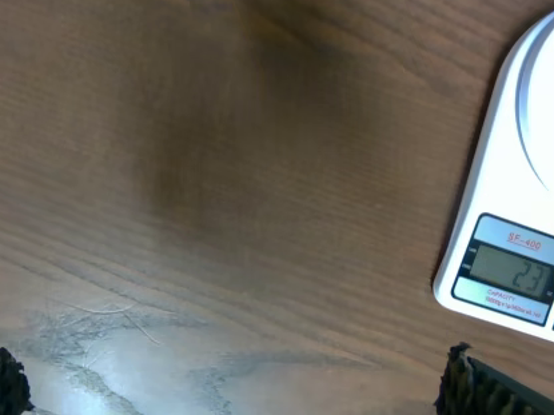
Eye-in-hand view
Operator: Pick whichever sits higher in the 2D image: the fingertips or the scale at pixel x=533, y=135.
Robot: In the 2D image, the scale at pixel x=533, y=135 appears higher than the fingertips.
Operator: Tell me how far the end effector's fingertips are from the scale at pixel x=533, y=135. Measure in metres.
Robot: It measures 0.249 metres.
